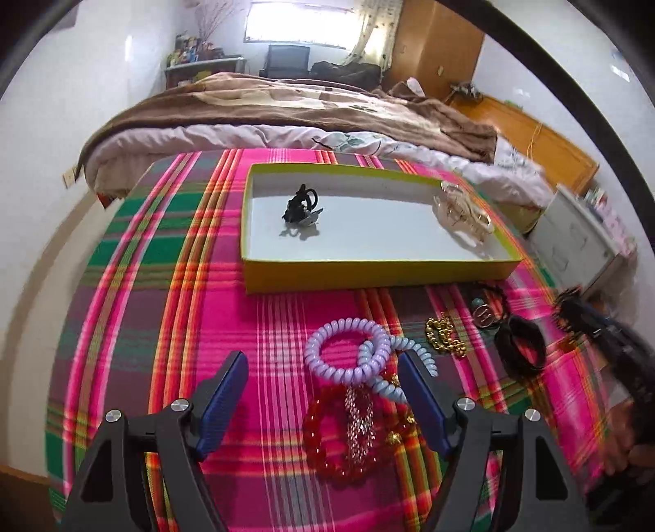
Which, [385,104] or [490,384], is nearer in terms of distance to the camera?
[490,384]

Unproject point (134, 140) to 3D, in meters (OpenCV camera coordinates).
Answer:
(-0.496, -0.379, 0.431)

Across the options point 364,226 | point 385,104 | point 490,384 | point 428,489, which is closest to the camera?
point 428,489

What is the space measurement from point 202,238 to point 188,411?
0.561 feet

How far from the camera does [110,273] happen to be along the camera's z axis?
160 millimetres

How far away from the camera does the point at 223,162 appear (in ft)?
0.991

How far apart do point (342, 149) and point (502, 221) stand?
1.412 feet

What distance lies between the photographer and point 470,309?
201 mm

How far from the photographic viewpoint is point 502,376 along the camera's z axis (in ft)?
0.527

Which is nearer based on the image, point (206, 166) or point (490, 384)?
point (490, 384)

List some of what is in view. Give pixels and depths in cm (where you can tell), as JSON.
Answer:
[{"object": "red bead bracelet", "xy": [327, 441]}, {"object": "gold chain", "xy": [443, 335]}, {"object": "lilac spiral hair tie", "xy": [348, 351]}, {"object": "black clip", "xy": [301, 206], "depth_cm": 21.8}]

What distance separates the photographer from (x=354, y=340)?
0.543 ft

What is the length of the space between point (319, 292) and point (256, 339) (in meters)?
0.058

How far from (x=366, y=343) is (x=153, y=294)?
15.9 centimetres

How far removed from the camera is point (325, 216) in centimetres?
24.4

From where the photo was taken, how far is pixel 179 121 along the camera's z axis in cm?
48.9

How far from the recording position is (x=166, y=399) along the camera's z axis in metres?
0.117

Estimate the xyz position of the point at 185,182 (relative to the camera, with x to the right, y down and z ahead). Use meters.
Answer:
(-0.173, -0.129, 0.259)
